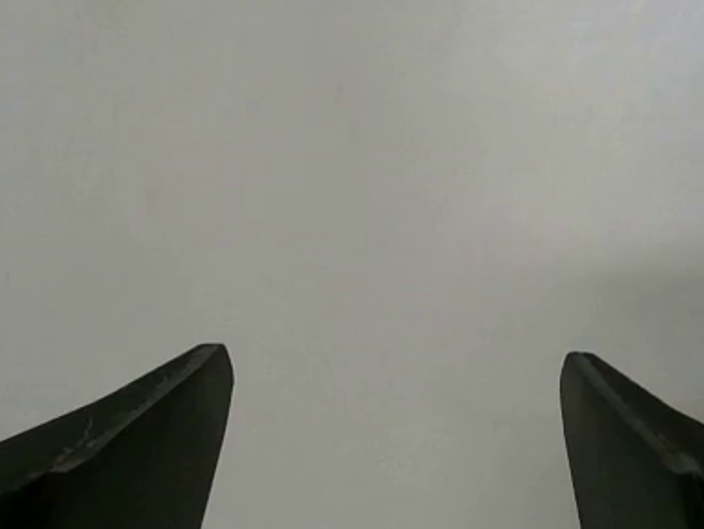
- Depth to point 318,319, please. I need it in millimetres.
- 363 mm
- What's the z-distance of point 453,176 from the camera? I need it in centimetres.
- 31.9 cm
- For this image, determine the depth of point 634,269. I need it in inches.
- 11.1 in
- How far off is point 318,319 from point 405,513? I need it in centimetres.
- 10.4 cm
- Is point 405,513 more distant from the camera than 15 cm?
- yes
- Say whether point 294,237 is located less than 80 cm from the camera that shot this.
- yes
